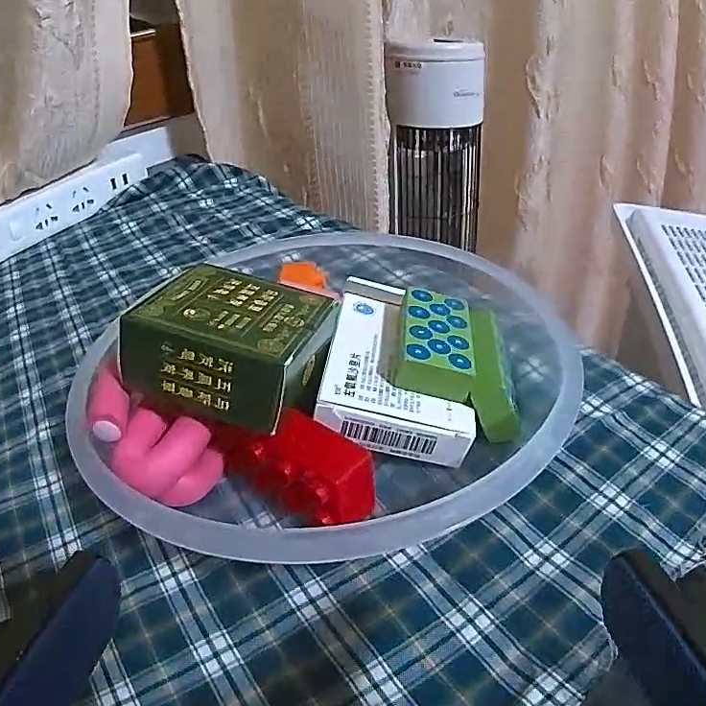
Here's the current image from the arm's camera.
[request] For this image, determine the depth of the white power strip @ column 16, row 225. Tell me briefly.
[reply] Approximately 460 mm.
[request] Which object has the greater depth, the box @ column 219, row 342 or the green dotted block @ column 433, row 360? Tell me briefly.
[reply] The green dotted block, I'd say.
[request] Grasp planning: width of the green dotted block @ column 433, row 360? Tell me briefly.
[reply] 32 mm
